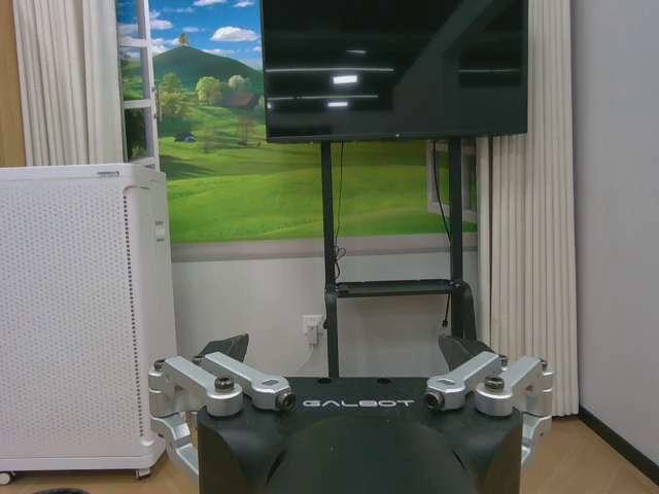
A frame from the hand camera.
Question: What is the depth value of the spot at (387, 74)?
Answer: 1.47 metres.

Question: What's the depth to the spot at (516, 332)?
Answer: 1.63 metres.

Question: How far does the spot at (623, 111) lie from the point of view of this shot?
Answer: 1.34 metres.

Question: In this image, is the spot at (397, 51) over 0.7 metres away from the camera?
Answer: Yes.

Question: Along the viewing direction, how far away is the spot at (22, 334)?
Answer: 1.32 metres.

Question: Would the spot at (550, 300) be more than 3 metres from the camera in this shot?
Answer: No.

